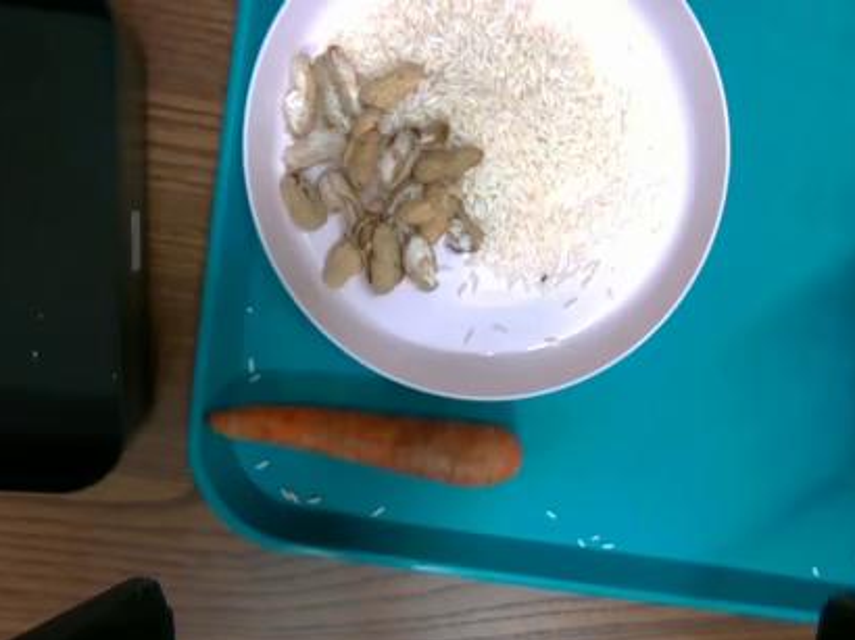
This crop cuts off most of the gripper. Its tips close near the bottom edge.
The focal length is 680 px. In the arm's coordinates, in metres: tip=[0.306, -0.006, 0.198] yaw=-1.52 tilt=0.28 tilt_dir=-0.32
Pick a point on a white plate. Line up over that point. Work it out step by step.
White plate: at (491, 345)
Spot straight below the gripper: (446, 370)
Gap right in the image: about 0.018 m
Gap up in the image: about 0.009 m
Image right, in the arm's axes = (cos(yaw), sin(yaw)) = (cos(-1.52), sin(-1.52)) = (0.051, -0.999)
Image up, in the arm's axes = (-sin(yaw), cos(yaw)) = (0.999, 0.051)
Move = gap right * image right + gap up * image up = 0.018 * (0.051, -0.999) + 0.009 * (0.999, 0.051) = (0.010, -0.018) m
Goal = tip + move = (0.306, -0.006) + (0.010, -0.018) = (0.316, -0.024) m
Distance to move = sqrt(0.010^2 + (-0.018)^2) = 0.021 m
Lined up already (within 0.02 m)? 0.021 >= 0.02, so no
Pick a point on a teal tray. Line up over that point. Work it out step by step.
Teal tray: at (714, 465)
Spot straight below the gripper: (446, 370)
Gap right in the image: about 0.125 m
Gap up in the image: about -0.048 m
Image right, in the arm's axes = (cos(yaw), sin(yaw)) = (cos(-1.52), sin(-1.52)) = (0.051, -0.999)
Image up, in the arm's axes = (-sin(yaw), cos(yaw)) = (0.999, 0.051)
Move = gap right * image right + gap up * image up = 0.125 * (0.051, -0.999) + (-0.048) * (0.999, 0.051) = (-0.042, -0.127) m
Goal = tip + move = (0.306, -0.006) + (-0.042, -0.127) = (0.264, -0.133) m
Distance to move = sqrt((-0.042)^2 + (-0.127)^2) = 0.134 m
Lined up already (within 0.02 m)? 0.134 >= 0.02, so no
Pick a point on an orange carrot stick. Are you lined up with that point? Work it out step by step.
Orange carrot stick: at (436, 449)
Spot straight below the gripper: (446, 370)
Gap right in the image: about -0.005 m
Gap up in the image: about -0.030 m
Image right, in the arm's axes = (cos(yaw), sin(yaw)) = (cos(-1.52), sin(-1.52)) = (0.051, -0.999)
Image up, in the arm's axes = (-sin(yaw), cos(yaw)) = (0.999, 0.051)
Move = gap right * image right + gap up * image up = -0.005 * (0.051, -0.999) + (-0.030) * (0.999, 0.051) = (-0.030, 0.003) m
Goal = tip + move = (0.306, -0.006) + (-0.030, 0.003) = (0.276, -0.003) m
Distance to move = sqrt((-0.030)^2 + 0.003^2) = 0.030 m
Lined up (within 0.02 m)? 0.030 >= 0.02, so no
